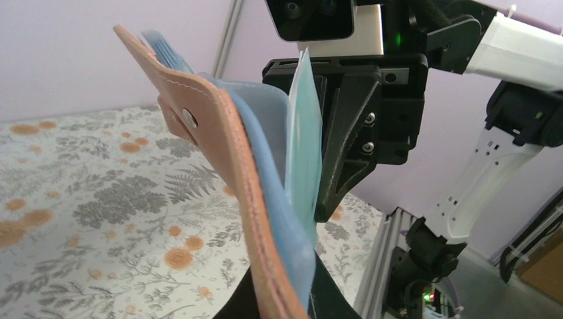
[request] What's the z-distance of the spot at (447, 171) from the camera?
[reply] The spot at (447, 171) sits about 76.9 centimetres away.
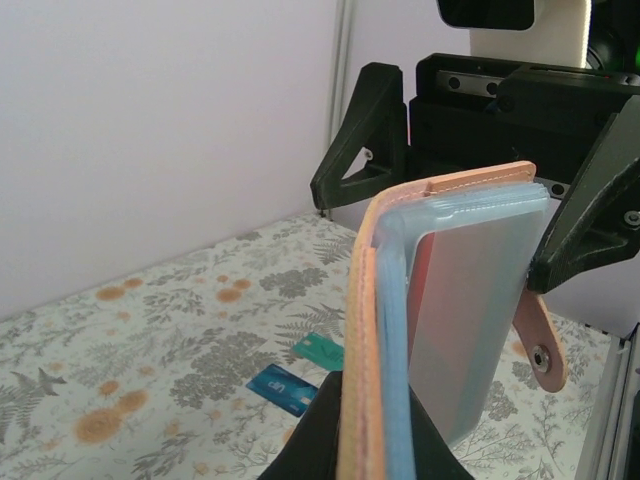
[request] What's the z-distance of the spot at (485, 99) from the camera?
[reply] The spot at (485, 99) sits about 20.1 centimetres away.
